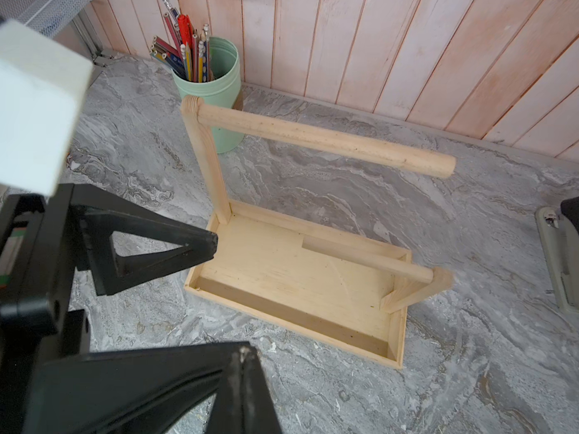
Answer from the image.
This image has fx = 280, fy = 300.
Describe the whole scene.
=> A shallow tray with two rods held above it on slanted supports sits on a grey, marble-patterned surface. Behind it are a mint-green cup full of pens and pencils and a pinkish paneled wall. Black gripper fingers reach in from the left and bottom, and a grey object is partly visible at the right edge.
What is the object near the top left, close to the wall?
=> A mint-green cup holding pens and pencils
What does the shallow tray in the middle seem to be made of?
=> Light-colored wood
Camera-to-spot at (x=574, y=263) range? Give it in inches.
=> 18.0
